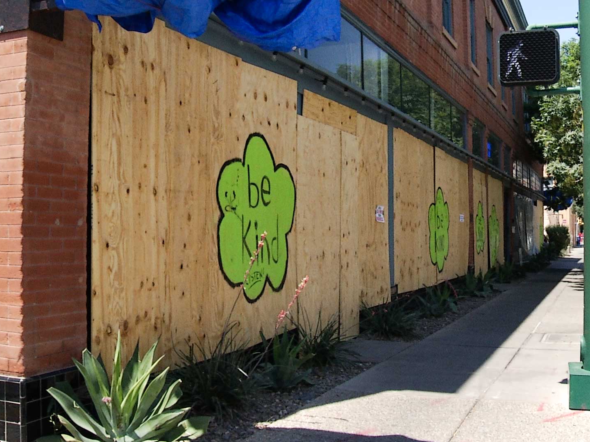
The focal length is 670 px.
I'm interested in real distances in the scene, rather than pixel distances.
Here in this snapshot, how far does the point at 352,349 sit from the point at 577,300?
328 inches

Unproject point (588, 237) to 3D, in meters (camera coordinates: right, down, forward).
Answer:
(2.63, 0.15, 5.93)

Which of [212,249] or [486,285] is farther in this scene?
[486,285]

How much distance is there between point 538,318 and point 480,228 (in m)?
6.30

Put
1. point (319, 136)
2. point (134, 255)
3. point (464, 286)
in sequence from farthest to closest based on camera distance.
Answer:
point (464, 286)
point (319, 136)
point (134, 255)

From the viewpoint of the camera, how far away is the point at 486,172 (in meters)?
19.5

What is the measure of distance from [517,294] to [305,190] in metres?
10.1

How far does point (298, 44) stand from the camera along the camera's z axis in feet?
16.3

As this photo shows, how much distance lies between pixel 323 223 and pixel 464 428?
3.94 m

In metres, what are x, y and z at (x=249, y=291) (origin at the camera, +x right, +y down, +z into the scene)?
(-0.47, 0.73, 7.03)

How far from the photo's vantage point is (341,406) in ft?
19.9

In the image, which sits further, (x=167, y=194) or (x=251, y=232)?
(x=251, y=232)

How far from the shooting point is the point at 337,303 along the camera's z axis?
9195 mm

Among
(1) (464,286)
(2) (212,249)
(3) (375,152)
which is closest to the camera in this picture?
(2) (212,249)

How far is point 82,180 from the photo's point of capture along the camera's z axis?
4.92m

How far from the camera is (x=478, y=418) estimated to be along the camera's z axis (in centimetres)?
563

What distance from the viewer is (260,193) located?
729 centimetres

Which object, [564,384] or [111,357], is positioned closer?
[111,357]

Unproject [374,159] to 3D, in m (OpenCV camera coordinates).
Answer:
(1.25, -0.96, 10.57)

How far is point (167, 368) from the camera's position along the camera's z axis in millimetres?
4459

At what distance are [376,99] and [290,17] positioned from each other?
5.97 metres

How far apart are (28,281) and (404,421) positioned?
10.2ft

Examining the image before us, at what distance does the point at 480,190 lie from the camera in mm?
18512
